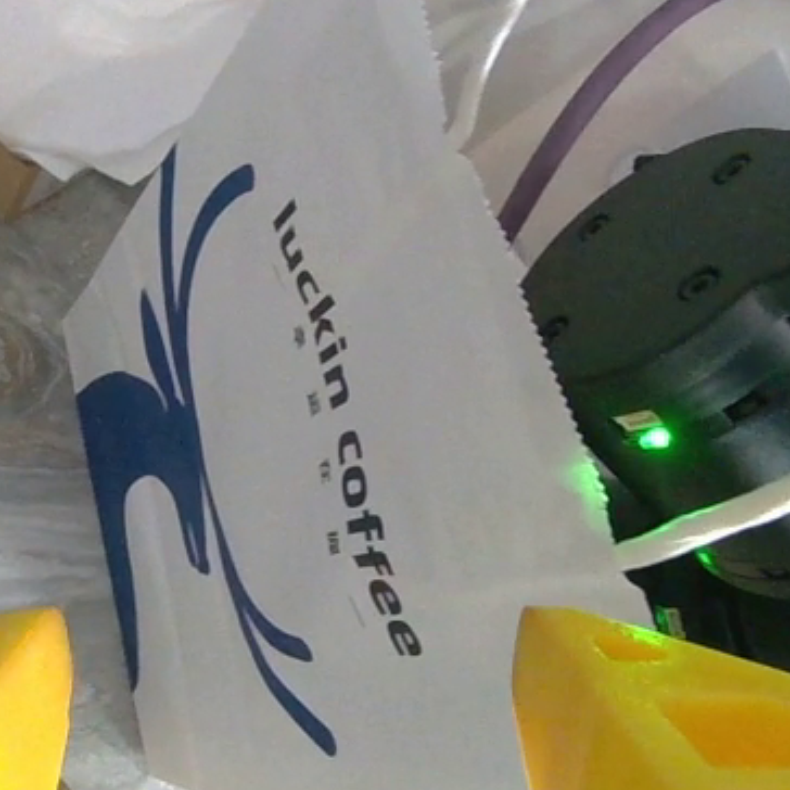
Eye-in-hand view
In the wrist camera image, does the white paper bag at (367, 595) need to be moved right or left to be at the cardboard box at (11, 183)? Left
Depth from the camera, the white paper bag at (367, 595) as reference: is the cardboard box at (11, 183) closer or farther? Farther
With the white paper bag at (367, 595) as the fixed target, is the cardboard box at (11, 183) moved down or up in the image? Down
